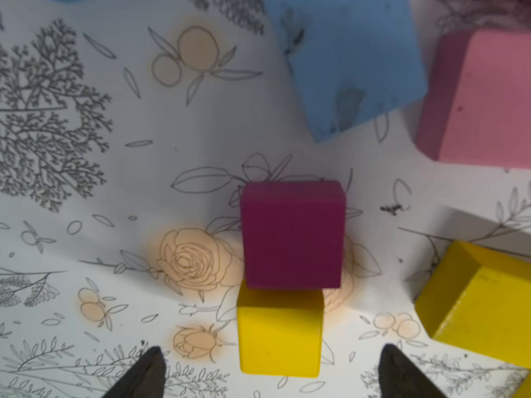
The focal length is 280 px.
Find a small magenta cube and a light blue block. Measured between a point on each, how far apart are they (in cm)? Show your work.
Small magenta cube: at (292, 214), depth ~ 7.8 cm
Light blue block: at (336, 2), depth ~ 6.0 cm
Offset in the image plane ~ 4.4 cm
Depth offset = 7.8 - 6.0 = 1.8 cm
Distance = sqrt(offset in the image plane**2 + depth offset**2) = sqrt(4.4**2 + 1.8**2) = 4.8 cm
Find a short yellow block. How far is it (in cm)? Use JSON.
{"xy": [497, 306], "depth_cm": 8.5}
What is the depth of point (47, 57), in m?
0.082
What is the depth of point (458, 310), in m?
0.087
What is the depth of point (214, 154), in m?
0.089
